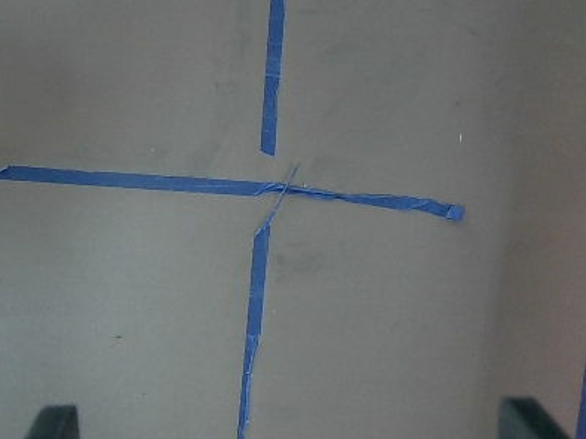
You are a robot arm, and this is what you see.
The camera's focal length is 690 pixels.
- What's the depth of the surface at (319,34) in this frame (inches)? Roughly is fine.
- 18 inches
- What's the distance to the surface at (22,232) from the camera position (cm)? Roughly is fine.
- 45 centimeters
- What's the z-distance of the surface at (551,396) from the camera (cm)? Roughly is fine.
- 51 centimeters
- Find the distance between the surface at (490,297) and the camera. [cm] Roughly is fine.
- 49 centimeters
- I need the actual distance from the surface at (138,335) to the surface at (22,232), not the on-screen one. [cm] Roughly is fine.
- 11 centimeters
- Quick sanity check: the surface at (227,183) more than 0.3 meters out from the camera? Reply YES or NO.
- YES
